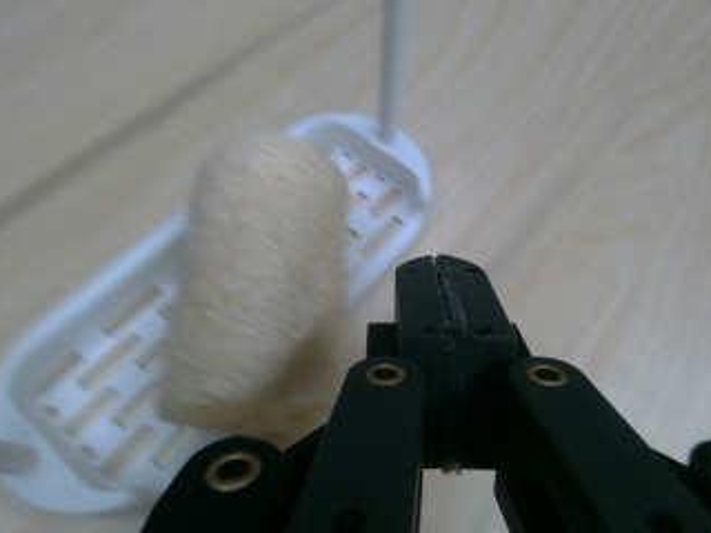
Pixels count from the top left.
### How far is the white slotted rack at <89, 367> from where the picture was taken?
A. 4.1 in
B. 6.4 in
B

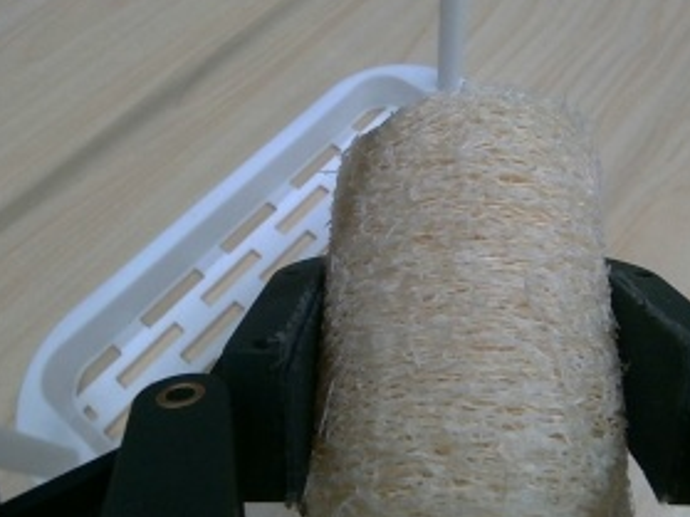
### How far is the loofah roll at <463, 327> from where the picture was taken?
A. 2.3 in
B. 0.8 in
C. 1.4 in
A

